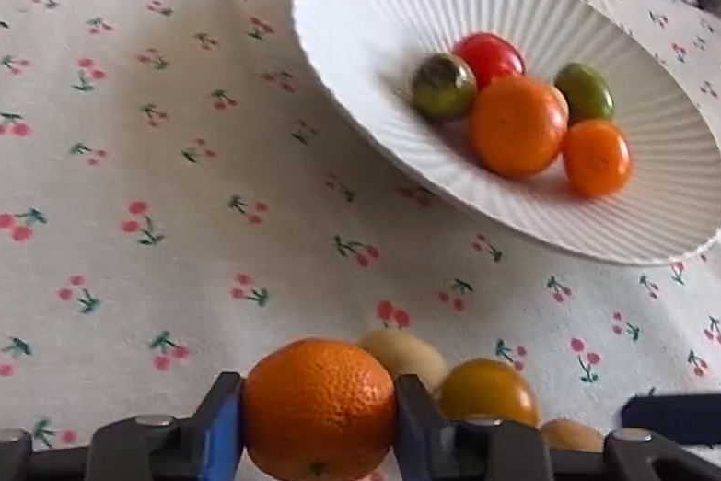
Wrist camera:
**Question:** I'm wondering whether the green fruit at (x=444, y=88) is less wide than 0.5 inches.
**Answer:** no

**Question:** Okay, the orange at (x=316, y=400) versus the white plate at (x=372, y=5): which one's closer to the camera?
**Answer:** From the camera's viewpoint, the closer of the orange at (x=316, y=400) and the white plate at (x=372, y=5) is the orange.

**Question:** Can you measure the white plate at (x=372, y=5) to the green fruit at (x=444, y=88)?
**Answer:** A string stretched from the white plate at (x=372, y=5) to the green fruit at (x=444, y=88) would measure 2.5 inches.

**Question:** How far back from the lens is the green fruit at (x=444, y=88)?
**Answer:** The green fruit at (x=444, y=88) appears at a camera distance of 10.9 inches.

